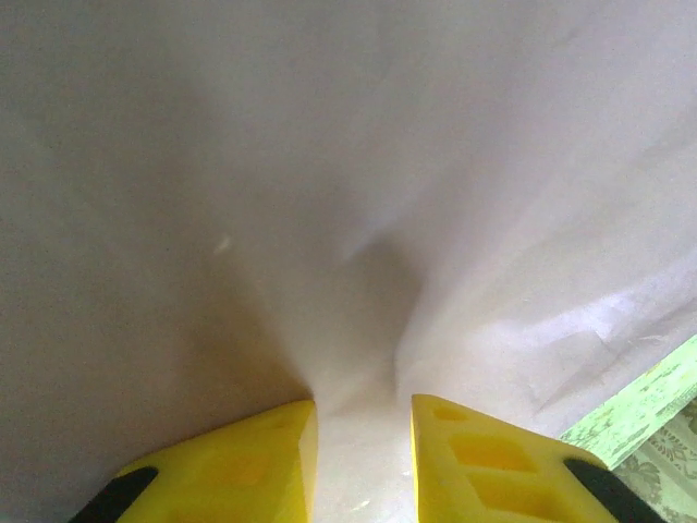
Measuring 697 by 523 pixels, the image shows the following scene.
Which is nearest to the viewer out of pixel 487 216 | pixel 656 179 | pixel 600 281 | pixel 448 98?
pixel 448 98

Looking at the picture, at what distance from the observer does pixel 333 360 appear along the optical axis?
98 mm

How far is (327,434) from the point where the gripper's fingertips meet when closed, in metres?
0.025

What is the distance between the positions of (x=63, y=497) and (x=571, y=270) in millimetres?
142

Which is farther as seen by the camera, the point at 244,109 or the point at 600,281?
the point at 600,281

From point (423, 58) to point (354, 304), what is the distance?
0.049 m

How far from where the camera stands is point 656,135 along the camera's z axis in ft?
0.360

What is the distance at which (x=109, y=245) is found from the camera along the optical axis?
0.187 ft

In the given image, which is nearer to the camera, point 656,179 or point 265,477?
point 265,477

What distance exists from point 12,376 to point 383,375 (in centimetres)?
7.9

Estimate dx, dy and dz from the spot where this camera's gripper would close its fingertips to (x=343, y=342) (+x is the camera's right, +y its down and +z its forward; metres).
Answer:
(-0.004, -0.016, 0.003)

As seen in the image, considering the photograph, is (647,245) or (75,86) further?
(647,245)

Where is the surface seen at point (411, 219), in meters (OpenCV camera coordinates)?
(0.012, -0.008, 0.083)

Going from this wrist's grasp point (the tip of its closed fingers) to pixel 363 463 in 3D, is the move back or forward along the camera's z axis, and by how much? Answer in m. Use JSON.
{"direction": "forward", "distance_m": 0.043}

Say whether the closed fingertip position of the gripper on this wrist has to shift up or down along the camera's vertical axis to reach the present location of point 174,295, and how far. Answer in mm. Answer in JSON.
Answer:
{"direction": "up", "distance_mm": 29}

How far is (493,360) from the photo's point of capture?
5.77 inches

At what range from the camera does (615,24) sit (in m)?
0.079

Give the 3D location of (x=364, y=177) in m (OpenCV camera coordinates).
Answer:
(0.002, -0.014, 0.071)

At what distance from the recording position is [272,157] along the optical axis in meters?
0.061

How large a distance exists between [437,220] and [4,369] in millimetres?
76

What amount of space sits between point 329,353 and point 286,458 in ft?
0.100

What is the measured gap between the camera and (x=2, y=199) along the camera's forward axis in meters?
0.048

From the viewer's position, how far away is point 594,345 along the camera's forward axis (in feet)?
0.574

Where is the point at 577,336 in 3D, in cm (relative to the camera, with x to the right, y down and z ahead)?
(8.9, 2.9, 16.7)

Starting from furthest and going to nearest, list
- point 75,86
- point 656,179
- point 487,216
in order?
point 656,179 → point 487,216 → point 75,86

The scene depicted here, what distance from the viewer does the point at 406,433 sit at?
138 millimetres

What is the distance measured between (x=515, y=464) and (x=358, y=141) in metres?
0.059
